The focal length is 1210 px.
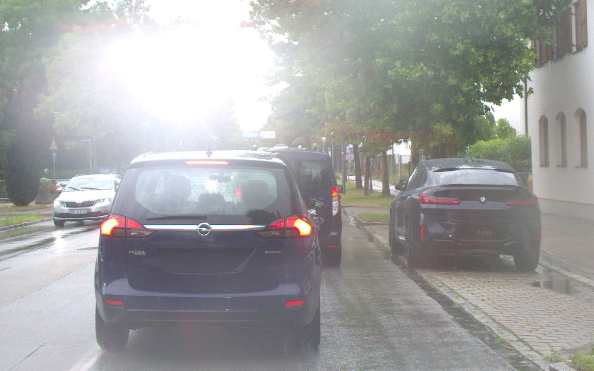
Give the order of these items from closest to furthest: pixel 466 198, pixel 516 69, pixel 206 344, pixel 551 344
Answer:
pixel 206 344
pixel 551 344
pixel 466 198
pixel 516 69

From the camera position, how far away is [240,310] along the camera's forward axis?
350 inches

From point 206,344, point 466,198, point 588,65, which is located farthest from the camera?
point 588,65

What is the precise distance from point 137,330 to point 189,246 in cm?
73

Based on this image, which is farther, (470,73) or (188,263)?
(470,73)

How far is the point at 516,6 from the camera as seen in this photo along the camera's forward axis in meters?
29.2

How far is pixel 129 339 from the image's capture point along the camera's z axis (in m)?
8.88

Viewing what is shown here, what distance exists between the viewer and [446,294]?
14.7 m

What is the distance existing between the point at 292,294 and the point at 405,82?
2304 cm

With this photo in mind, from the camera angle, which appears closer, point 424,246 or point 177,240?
point 177,240

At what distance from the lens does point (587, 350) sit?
33.3 ft

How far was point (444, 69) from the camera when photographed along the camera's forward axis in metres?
28.9

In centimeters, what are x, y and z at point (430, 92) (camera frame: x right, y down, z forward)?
(315, -218, 2862)

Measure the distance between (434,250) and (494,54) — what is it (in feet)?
41.4

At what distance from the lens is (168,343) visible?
9.80m

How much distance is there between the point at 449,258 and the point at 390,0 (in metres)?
13.7

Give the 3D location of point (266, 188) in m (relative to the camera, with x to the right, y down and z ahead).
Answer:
(-0.23, 0.02, 8.98)

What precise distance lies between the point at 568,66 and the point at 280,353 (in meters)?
25.8

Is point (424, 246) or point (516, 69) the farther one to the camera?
point (516, 69)

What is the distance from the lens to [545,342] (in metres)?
10.7

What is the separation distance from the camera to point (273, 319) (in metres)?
8.92

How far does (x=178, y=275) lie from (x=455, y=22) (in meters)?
19.2

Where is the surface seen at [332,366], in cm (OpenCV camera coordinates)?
(26, 135, 905)
